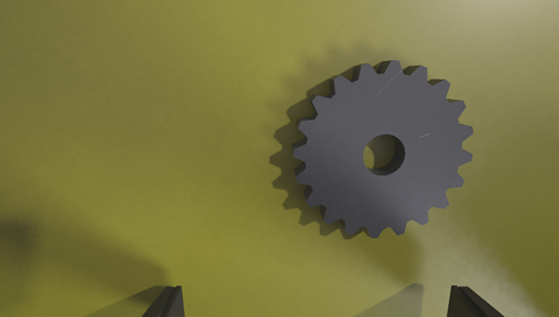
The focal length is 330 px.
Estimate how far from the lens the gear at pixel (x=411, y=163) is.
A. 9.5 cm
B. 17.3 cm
A
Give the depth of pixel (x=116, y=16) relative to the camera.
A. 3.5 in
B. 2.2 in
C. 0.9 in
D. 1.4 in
A
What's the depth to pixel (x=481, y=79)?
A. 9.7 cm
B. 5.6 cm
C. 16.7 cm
A
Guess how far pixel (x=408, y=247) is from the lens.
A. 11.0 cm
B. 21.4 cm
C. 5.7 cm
A
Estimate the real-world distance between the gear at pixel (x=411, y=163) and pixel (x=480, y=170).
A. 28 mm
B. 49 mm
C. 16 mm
A
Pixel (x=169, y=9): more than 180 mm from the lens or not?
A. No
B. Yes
A
